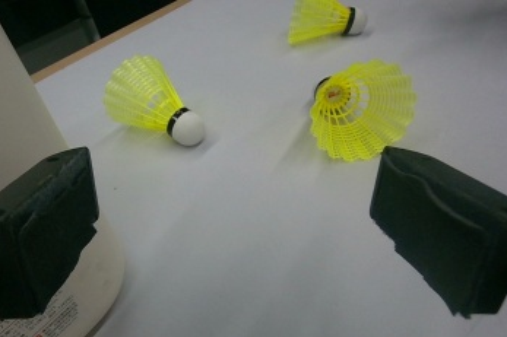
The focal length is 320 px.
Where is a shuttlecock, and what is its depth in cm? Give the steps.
Position in the image: (143, 104)
Edges: (130, 124), (176, 91)
Size in the image = sqrt((176 - 130)**2 + (124 - 91)**2) = 57 px
Real size ~ 4.9 cm
Depth = focal length * real size / size in the image = 320 * 4.9 / 57 = 27.5 cm
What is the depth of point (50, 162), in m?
0.085
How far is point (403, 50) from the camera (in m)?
0.320
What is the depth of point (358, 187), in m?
0.200
